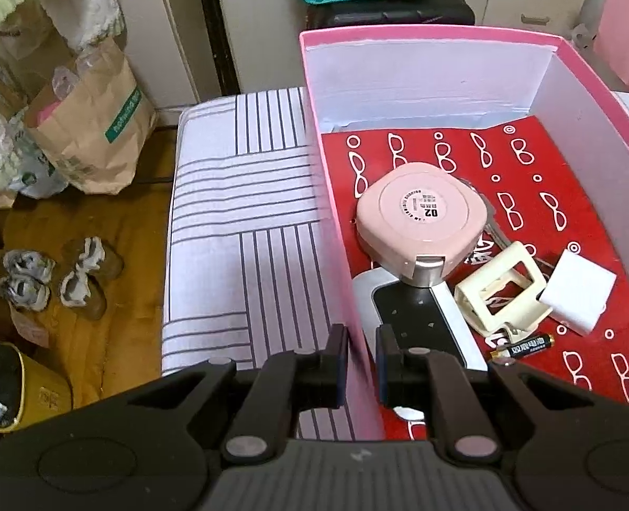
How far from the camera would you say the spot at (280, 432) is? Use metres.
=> That's 0.064 m.
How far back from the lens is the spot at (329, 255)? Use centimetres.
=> Roughly 27.9 cm.
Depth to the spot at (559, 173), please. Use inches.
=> The camera is 10.5 in from the spot at (559, 173).
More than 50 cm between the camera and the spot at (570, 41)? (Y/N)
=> Y
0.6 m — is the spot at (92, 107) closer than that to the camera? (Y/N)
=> N
